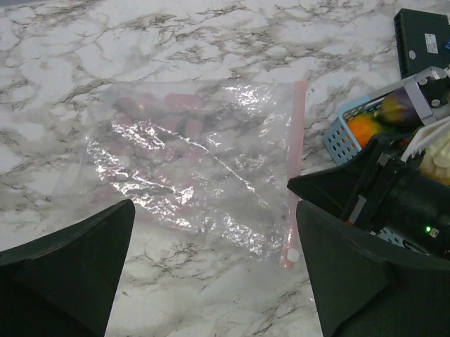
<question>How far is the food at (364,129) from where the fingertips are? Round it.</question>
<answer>35 cm</answer>
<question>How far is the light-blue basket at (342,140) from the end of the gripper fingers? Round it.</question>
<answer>33 cm</answer>
